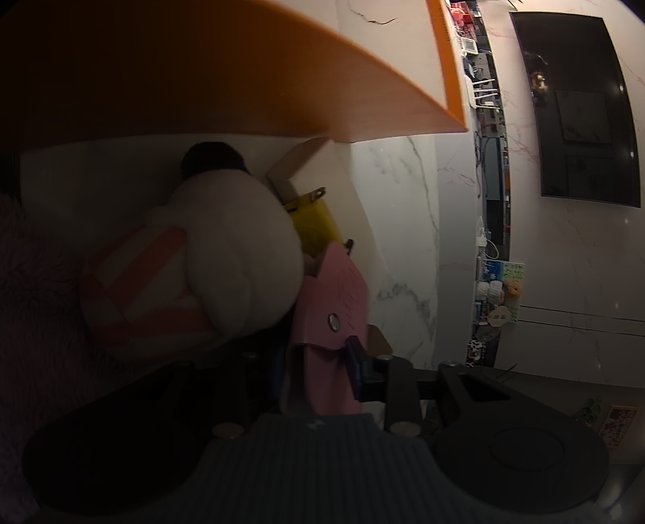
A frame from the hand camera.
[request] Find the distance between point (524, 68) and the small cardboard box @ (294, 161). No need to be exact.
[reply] about 2041 millimetres
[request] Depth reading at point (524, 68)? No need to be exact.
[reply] about 1188 millimetres
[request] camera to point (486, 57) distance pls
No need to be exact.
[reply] about 1332 millimetres
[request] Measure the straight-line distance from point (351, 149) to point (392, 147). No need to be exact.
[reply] about 112 millimetres
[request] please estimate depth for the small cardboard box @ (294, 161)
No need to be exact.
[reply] about 205 millimetres
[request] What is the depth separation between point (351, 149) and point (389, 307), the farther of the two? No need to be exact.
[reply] about 112 millimetres
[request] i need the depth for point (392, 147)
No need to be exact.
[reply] about 383 millimetres
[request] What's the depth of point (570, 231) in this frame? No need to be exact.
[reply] about 1247 millimetres
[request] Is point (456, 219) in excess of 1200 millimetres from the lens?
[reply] yes
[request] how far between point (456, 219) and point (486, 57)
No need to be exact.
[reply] about 1187 millimetres
